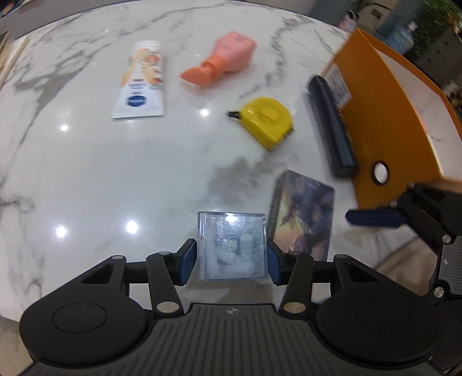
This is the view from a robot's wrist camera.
How much distance separates the camera from the cream tube?
(1) 8.0 inches (2) 26.3 inches (3) 14.5 inches
1
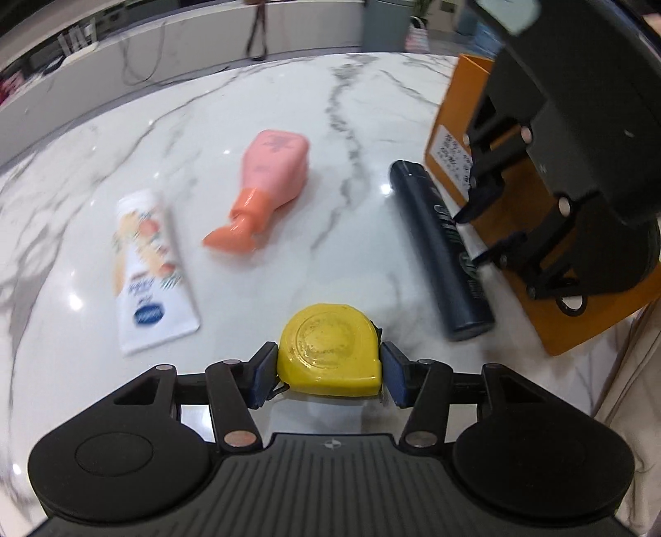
How much distance separates the camera from the orange box?
(1) 7.3 inches (2) 15.7 inches
1
